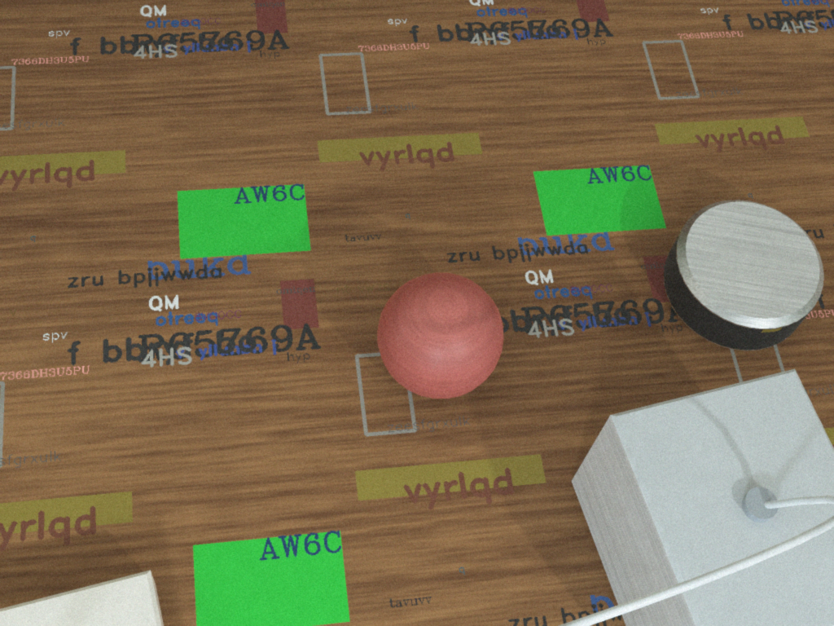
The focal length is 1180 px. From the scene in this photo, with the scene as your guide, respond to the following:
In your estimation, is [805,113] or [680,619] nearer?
[680,619]

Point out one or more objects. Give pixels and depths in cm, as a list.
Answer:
- ball [440, 335]: 58.9 cm

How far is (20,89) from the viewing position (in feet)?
2.34

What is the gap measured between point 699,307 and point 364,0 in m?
0.30

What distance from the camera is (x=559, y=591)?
596mm

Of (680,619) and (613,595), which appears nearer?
(680,619)

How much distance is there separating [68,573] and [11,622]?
45 millimetres

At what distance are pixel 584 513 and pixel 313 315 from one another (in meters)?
0.18

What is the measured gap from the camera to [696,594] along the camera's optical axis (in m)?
0.51

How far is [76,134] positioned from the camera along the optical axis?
0.70m

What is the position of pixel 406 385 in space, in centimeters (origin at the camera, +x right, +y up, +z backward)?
(-0.5, -3.7, -61.0)

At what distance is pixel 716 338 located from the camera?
0.67m

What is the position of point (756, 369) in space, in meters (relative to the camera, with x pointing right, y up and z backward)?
(0.193, -0.032, -0.669)

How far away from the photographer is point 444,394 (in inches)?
23.97

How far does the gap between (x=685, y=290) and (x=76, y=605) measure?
0.36 metres

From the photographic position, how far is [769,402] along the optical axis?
556 mm

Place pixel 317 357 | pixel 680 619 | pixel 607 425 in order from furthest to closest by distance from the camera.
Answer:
pixel 317 357
pixel 607 425
pixel 680 619

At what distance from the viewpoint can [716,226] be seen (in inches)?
26.42
